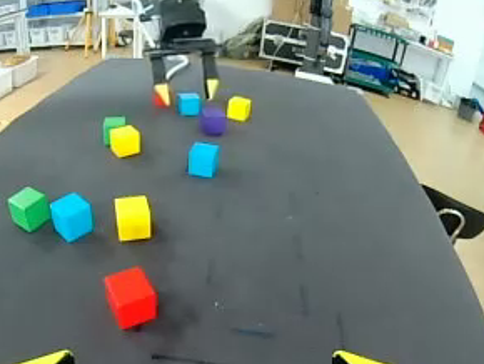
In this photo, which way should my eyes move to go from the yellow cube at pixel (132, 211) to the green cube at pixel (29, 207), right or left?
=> left
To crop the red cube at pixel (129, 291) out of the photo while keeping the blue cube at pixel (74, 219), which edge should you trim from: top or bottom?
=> bottom
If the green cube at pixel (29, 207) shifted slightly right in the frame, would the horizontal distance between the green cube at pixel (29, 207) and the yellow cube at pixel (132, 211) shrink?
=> yes
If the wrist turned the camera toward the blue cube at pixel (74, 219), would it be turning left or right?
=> left
